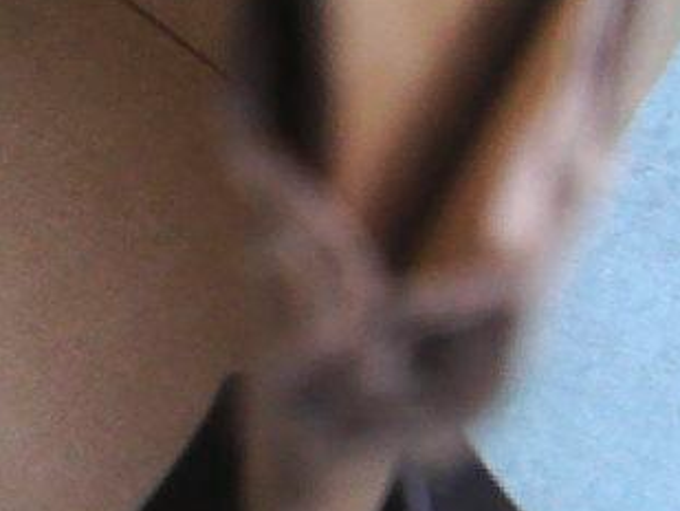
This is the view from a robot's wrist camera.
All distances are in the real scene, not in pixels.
Straight-line distance, point <47, 161> to point <89, 377>: 2 inches.
Straight-line distance, point <67, 53> to point <579, 415>: 5 inches.
Straight-line distance, point <73, 386> to point <18, 175>: 2 inches.
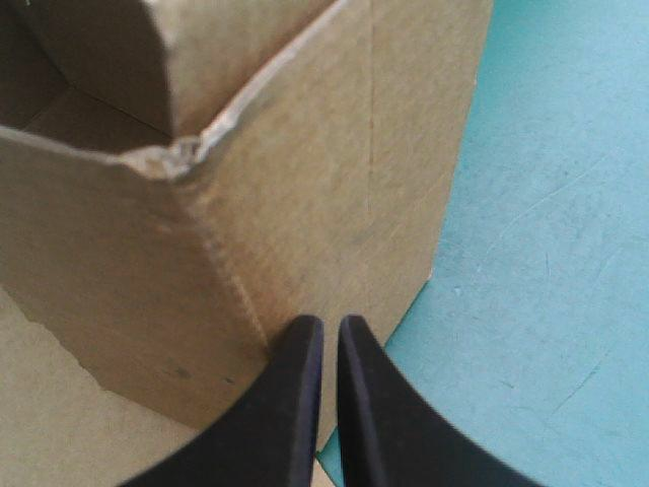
Straight-line distance, point <68, 226> to the box wall located at <305, 203>: 2 inches.
Straight-line distance, point <555, 45> to point <604, 403>: 8 inches.
Straight-line distance, point <371, 53> to point <514, 358>: 7 inches.
